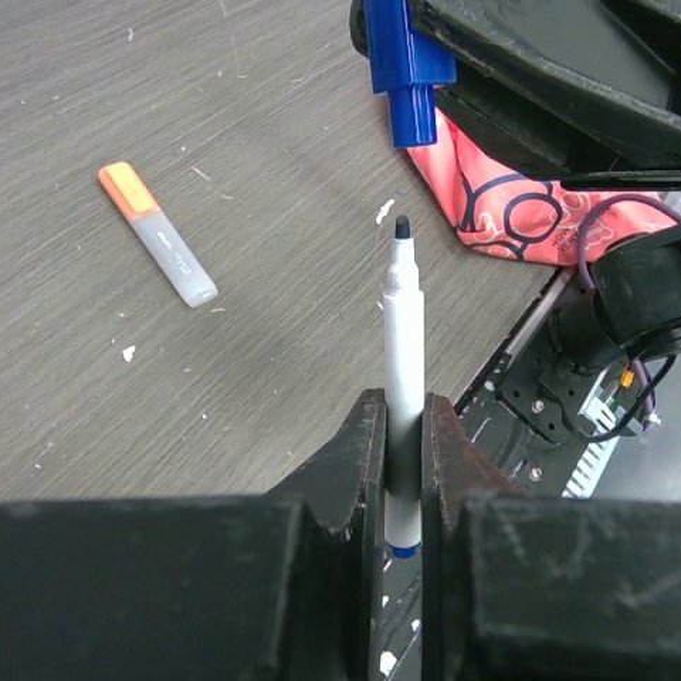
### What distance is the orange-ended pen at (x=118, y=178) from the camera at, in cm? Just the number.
37.9

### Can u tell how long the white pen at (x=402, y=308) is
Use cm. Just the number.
8.2

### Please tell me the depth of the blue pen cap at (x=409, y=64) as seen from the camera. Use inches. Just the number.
3.9

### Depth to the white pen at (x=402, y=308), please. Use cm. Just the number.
12.1

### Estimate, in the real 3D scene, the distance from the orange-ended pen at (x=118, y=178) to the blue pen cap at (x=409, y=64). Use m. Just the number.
0.349

